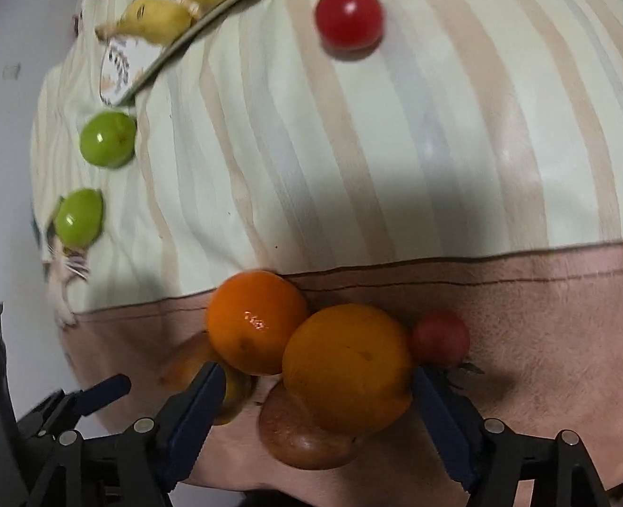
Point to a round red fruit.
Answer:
[348,17]

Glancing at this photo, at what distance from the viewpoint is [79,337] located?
0.25 metres

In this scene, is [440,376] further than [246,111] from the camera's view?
No

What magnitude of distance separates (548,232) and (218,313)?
15.4 centimetres

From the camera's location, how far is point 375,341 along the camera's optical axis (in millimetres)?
106

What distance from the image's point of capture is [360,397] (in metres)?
0.10

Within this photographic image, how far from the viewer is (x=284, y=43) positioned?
0.414 ft

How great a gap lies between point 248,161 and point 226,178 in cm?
1.7

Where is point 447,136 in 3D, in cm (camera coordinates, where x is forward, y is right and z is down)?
(9.9, 5.3, -4.8)

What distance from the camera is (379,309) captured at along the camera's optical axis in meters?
0.13

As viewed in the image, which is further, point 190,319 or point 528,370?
point 190,319

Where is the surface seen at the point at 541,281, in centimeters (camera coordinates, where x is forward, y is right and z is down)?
(9.3, 9.6, 0.9)

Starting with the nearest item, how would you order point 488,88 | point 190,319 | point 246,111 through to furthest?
point 488,88 → point 246,111 → point 190,319

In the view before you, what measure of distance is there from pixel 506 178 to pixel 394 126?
0.05 meters

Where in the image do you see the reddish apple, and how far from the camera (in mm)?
[306, 440], 118 mm

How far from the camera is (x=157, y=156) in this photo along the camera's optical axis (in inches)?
6.99

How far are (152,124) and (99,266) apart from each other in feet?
0.44

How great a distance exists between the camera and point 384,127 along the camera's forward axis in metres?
0.11

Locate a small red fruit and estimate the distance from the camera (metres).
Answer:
[440, 336], 0.104 metres

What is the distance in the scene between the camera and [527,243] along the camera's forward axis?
9.3 centimetres

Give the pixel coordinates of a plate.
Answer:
(122, 71)
